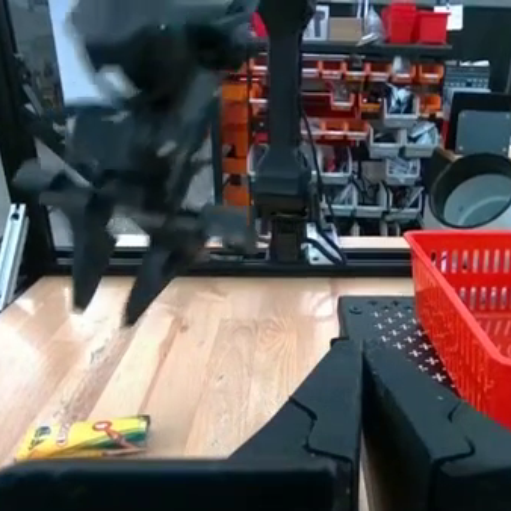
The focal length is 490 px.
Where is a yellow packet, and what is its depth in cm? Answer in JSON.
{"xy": [103, 437], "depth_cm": 38.2}
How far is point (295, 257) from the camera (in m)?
0.736
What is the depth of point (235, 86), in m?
2.636
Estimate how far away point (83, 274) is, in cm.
36.2
